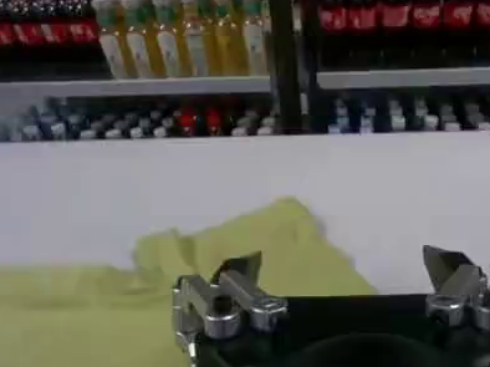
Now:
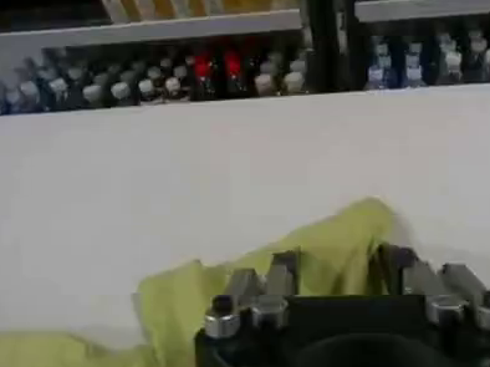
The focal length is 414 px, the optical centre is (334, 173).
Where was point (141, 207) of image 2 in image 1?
[132, 201]
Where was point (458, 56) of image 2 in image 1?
[402, 120]
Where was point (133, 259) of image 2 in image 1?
[125, 229]
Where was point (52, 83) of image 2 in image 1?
[53, 127]
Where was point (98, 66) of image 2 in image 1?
[95, 115]
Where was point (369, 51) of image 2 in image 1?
[332, 112]
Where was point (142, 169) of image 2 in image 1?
[134, 179]
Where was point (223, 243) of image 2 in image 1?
[186, 221]
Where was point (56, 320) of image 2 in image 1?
[73, 259]
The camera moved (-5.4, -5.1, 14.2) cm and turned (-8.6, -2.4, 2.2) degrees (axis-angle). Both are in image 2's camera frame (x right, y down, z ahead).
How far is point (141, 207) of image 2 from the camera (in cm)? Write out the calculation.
Same point in image 1: (132, 201)
Lens distortion: small
Corrected for the turn = (132, 201) rotated by (8.6, 2.4, -2.2) degrees = (153, 146)
Shift in y = 146 - 207 = -61 px
Pixels from centre = 146 - 173 = -27 px
Depth = (focal length * move down - pixels from centre * move ahead) / shift = (414 * (-5.1) - (-27) * 14.2) / (-61) = (-2111.4 - (-383.4)) / (-61) = -1728 / (-61) = 28.3 cm
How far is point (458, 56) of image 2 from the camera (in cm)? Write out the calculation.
Same point in image 1: (402, 120)
Lens distortion: small
Corrected for the turn = (402, 120) rotated by (8.6, 2.4, -2.2) degrees = (419, 51)
Shift in x = 419 - 458 = -39 px
Pixels from centre = 419 - 334 = 85 px
Depth = (focal length * move right - pixels from centre * move ahead) / shift = (414 * (-5.4) - 85 * 14.2) / (-39) = (-2235.6 - 1207) / (-39) = -3442.6 / (-39) = 88.3 cm
